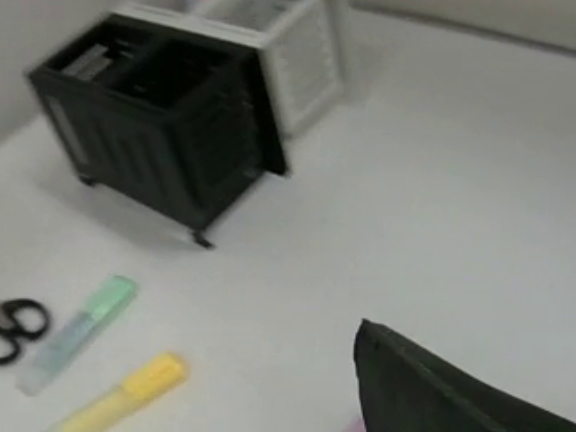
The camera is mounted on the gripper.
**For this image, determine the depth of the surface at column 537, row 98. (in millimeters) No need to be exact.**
638 millimetres or so.

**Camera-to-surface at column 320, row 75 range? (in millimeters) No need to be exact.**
634 millimetres.

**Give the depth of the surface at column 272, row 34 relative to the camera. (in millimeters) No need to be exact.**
It's roughly 555 millimetres from the lens.

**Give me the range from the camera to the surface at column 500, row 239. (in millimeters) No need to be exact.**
534 millimetres.

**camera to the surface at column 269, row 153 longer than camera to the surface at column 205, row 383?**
Yes

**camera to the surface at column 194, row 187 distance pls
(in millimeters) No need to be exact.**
The depth is 551 millimetres.

